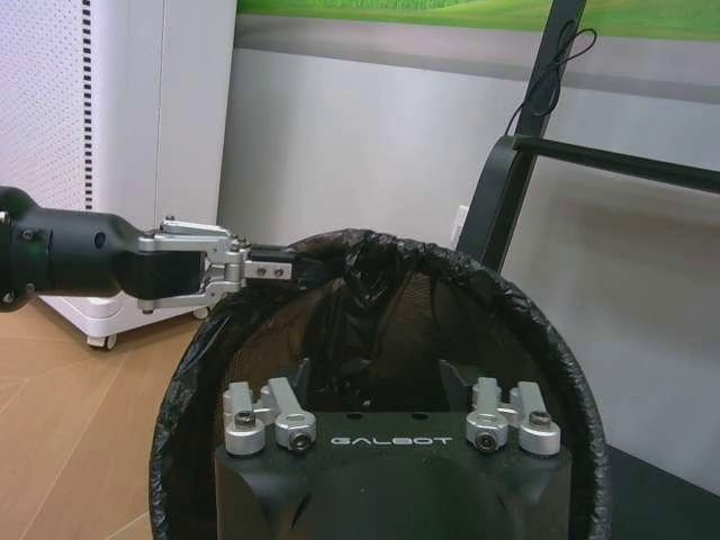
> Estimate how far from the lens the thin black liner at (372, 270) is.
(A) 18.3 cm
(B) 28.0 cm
(B) 28.0 cm
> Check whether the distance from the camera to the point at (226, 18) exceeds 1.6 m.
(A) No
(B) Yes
(A) No
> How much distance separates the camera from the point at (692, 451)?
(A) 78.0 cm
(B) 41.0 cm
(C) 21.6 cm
(A) 78.0 cm
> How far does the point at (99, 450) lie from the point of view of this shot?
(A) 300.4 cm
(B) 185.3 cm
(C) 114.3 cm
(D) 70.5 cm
(D) 70.5 cm
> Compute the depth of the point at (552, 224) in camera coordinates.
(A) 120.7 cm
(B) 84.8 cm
(B) 84.8 cm
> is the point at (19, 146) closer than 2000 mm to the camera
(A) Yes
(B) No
(A) Yes
